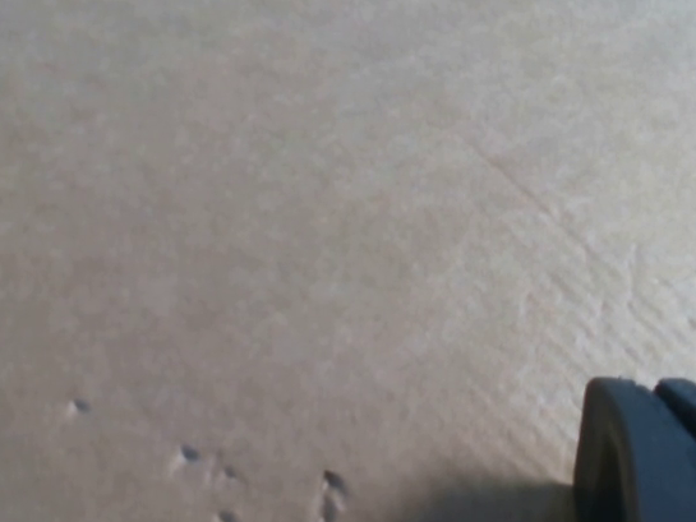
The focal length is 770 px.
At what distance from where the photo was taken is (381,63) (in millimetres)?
173

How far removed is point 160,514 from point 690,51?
0.177 m

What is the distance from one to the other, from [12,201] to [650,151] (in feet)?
0.440

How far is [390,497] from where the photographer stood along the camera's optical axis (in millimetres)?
112

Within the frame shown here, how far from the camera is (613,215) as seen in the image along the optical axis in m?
0.162

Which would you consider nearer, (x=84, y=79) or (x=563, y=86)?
(x=84, y=79)

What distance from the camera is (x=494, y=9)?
19.7 cm

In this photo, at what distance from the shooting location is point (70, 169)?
13.5cm

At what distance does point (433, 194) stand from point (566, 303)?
33 mm

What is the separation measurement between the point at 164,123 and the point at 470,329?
0.069m

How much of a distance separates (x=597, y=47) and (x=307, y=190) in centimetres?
9.6

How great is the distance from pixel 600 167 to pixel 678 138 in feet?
0.088

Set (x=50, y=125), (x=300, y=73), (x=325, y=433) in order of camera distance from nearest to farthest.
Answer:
(x=325, y=433) < (x=50, y=125) < (x=300, y=73)

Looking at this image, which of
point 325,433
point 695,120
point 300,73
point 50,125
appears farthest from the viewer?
point 695,120

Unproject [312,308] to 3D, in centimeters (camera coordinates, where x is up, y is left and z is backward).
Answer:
(-0.8, 0.6, -12.9)

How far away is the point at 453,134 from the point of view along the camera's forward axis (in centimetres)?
16.5

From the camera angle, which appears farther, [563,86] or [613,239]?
[563,86]

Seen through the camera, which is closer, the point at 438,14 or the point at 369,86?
the point at 369,86

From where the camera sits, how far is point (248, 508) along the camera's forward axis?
0.107 metres

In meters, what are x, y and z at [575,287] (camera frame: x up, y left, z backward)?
(-0.005, -0.043, -0.147)

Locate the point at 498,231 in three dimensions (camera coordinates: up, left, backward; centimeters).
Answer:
(0.6, -2.9, -15.1)

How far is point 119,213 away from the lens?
5.18 inches

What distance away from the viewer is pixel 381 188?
150 mm
